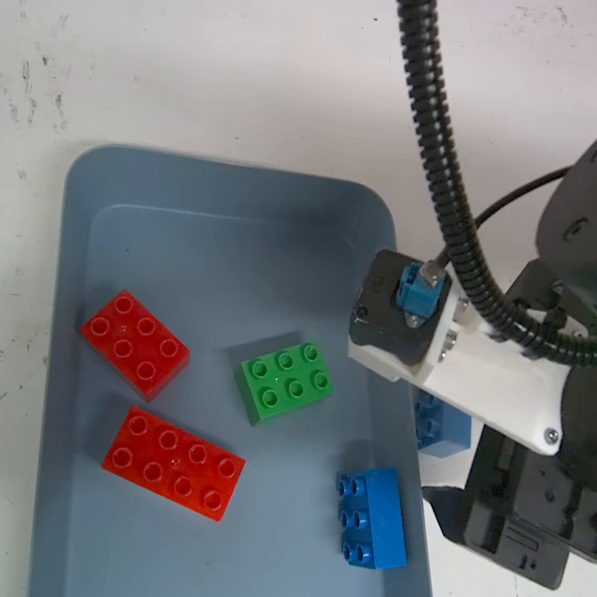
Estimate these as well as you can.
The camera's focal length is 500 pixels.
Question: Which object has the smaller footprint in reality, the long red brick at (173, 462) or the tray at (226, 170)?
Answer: The long red brick.

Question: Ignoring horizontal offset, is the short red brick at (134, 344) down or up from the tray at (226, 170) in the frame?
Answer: Down.

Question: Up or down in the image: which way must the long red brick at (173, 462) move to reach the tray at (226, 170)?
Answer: Up.

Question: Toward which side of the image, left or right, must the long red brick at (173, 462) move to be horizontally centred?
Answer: Right.

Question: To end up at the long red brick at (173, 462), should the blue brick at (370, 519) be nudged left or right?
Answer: Left.

